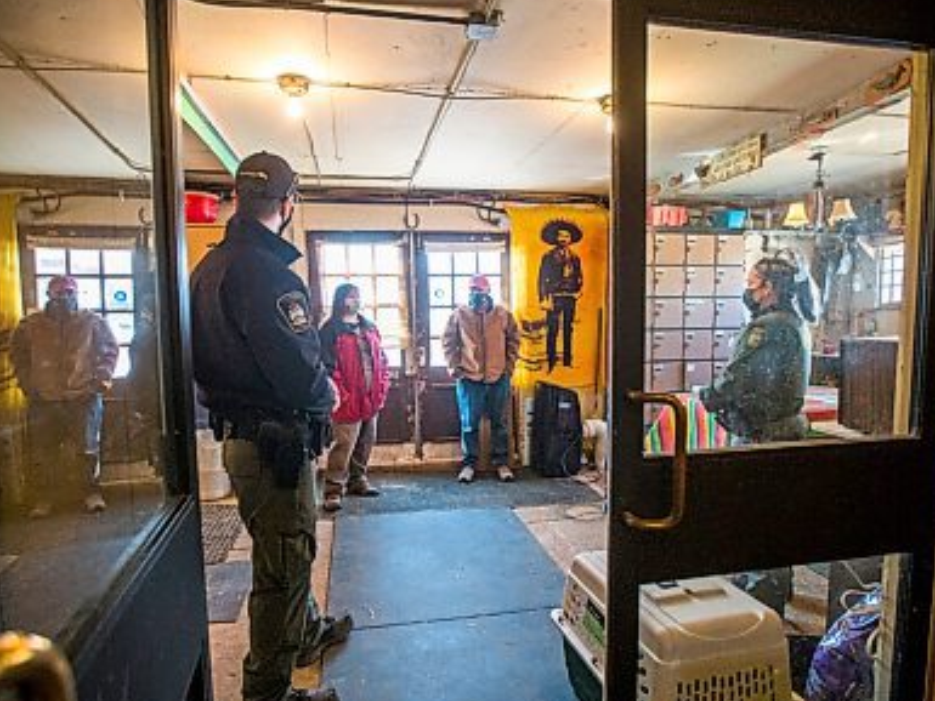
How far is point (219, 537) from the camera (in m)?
3.592
